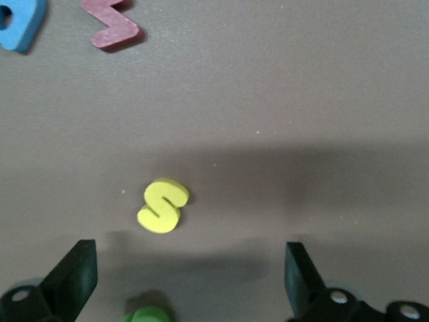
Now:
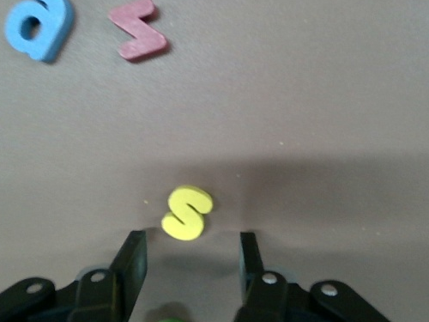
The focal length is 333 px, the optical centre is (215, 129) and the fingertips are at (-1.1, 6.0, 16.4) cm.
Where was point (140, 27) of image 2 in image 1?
[112, 16]
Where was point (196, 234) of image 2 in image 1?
[172, 227]
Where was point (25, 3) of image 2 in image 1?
out of view
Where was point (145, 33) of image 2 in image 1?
[117, 21]
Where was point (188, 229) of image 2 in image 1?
[163, 222]
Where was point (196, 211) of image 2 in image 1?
[171, 205]
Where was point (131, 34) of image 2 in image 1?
[104, 23]
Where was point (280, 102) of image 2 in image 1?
[256, 91]
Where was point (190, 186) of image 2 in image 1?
[166, 179]
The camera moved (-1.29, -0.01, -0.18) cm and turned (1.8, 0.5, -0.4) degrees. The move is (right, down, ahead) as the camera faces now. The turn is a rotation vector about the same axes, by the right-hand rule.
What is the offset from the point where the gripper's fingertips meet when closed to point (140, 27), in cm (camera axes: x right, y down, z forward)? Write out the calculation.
Match in image 1: (112, 16)
Lens distortion: small
Without the rotation = (112, 16) rotated by (-1.8, -0.5, 0.4) degrees = (111, 27)
Parallax in x = 111 - 140 = -29 px
Pixels from centre = 111 - 215 = -104 px
Depth = (focal length * move right - pixels from centre * move ahead) / parallax = (333 * (-1.29) - (-104) * (-0.18)) / (-29) = (-429.57 - 18.72) / (-29) = -448.29 / (-29) = 15.5 cm
Right of the camera = (x - centre x) * depth / focal length = (140 - 215) * 15.5 / 333 = -3.5 cm
Down from the camera = (y - centre y) * depth / focal length = (27 - 129) * 15.5 / 333 = -4.7 cm
Offset = (right, down, depth) - fingertips = (-3.5, -4.7, 15.5) - (-1.1, 6.0, 16.4) = (-2.4, -10.7, -0.9) cm
Is that point where the fingertips would close? no
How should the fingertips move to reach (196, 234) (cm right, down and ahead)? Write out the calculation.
Match in image 1: (172, 227)
Lens distortion: small
Without the rotation = (172, 227) rotated by (-1.8, -0.5, 0.4) degrees = (168, 238)
Parallax in x = 168 - 196 = -28 px
Pixels from centre = 168 - 215 = -47 px
Depth = (focal length * move right - pixels from centre * move ahead) / parallax = (333 * (-1.29) - (-47) * (-0.18)) / (-28) = (-429.57 - 8.46) / (-28) = -438.03 / (-28) = 15.6 cm
Right of the camera = (x - centre x) * depth / focal length = (196 - 215) * 15.6 / 333 = -0.9 cm
Down from the camera = (y - centre y) * depth / focal length = (234 - 129) * 15.6 / 333 = 4.9 cm
Offset = (right, down, depth) - fingertips = (-0.9, 4.9, 15.6) - (-1.1, 6.0, 16.4) = (0.2, -1.1, -0.8) cm
Is that point where the fingertips would close? maybe
